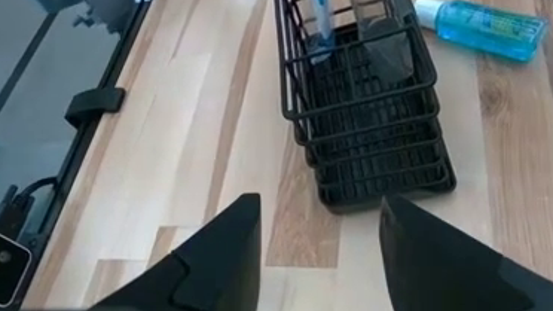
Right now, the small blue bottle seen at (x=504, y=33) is 27.0 cm from the gripper tips.
